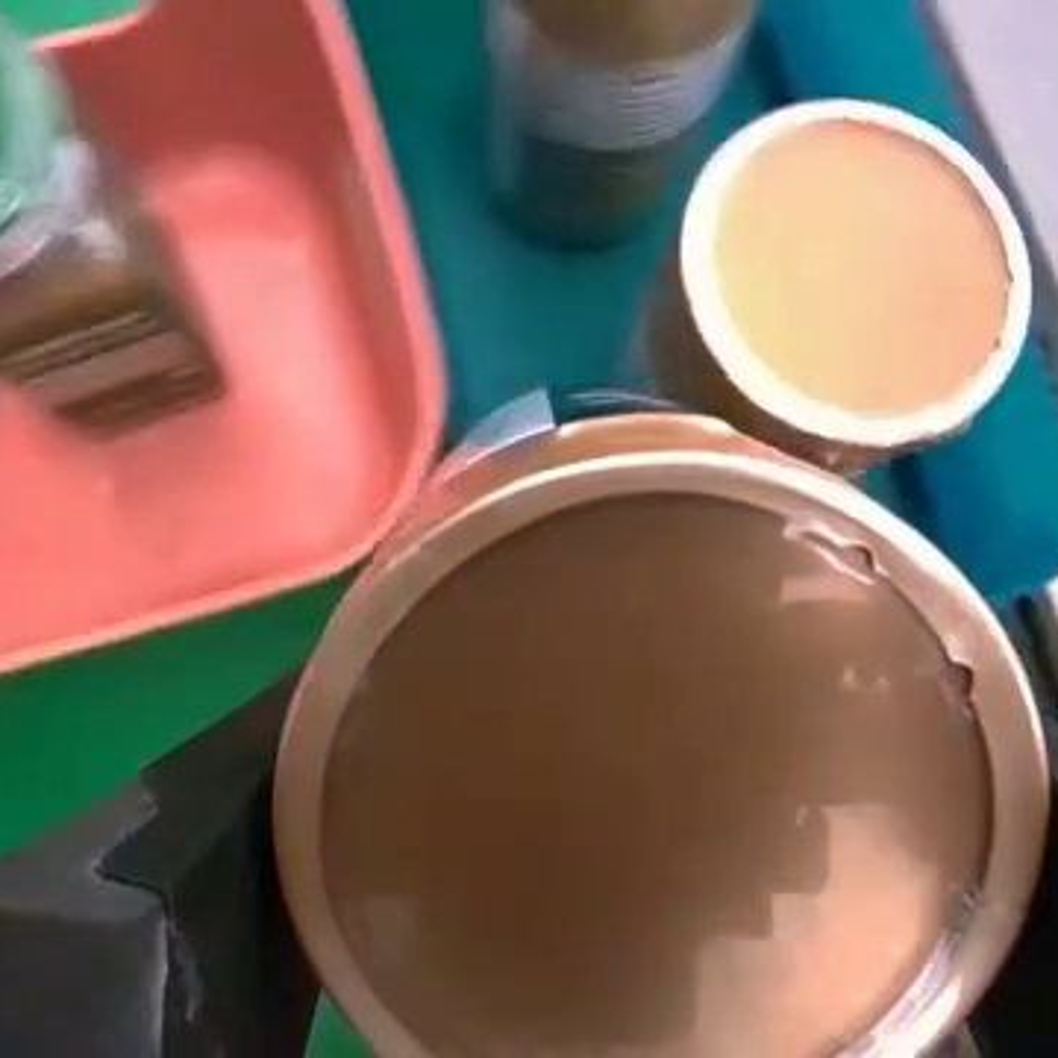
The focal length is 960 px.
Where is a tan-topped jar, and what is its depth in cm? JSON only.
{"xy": [662, 797], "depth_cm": 7.4}
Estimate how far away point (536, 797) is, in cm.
7.4
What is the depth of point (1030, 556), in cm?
20.7
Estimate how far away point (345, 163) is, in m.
0.22
